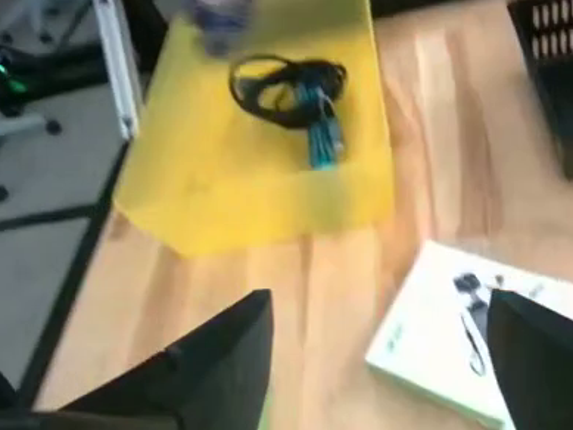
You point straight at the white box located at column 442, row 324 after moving 1.7 inches to the right and 3.2 inches down.
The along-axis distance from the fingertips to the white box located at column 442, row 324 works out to 5.1 inches.
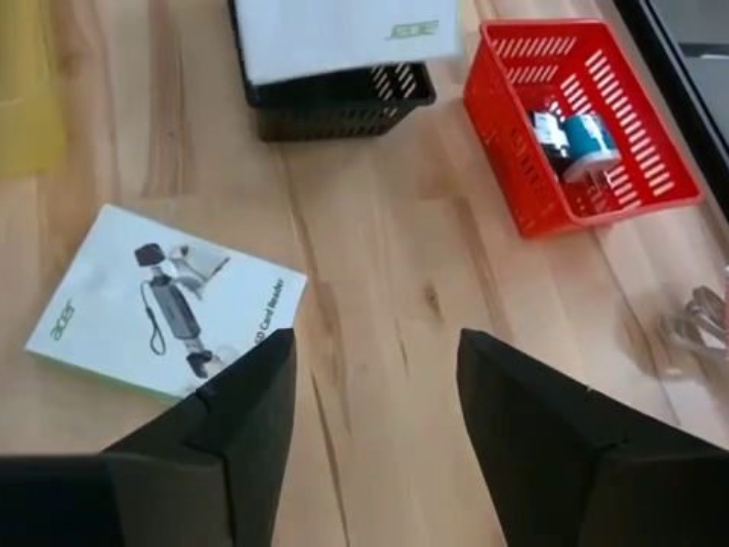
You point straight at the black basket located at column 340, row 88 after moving 0.4 inches to the left and 2.1 inches up.
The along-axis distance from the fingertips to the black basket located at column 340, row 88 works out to 10.6 inches.
